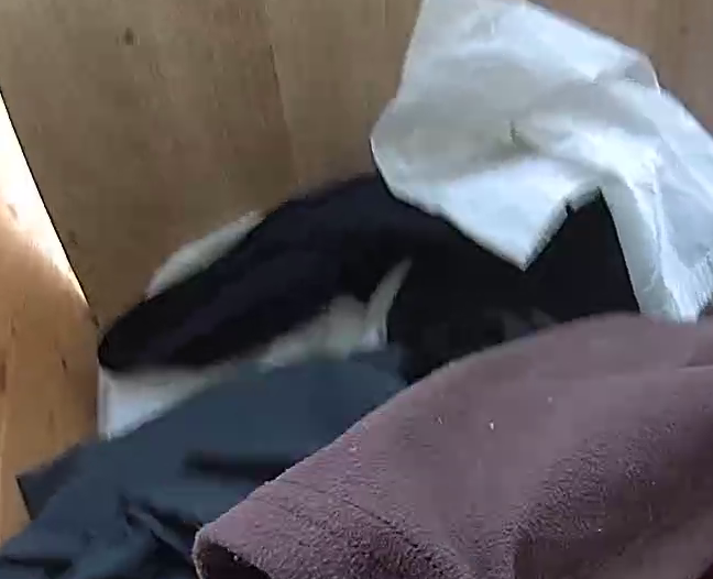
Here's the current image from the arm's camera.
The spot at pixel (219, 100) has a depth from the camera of 41.4 centimetres.
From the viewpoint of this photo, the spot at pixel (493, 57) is 36.2 centimetres away.
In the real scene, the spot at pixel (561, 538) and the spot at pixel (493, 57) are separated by 30.1 centimetres, point to point.
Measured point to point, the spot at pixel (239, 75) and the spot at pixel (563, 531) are 35.8 centimetres apart.
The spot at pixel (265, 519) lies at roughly 12.1 centimetres from the camera.
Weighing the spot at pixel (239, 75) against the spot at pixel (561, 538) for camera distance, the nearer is the spot at pixel (561, 538).
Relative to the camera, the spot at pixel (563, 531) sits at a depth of 12.7 centimetres.
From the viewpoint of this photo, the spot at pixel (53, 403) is 36.8 centimetres away.
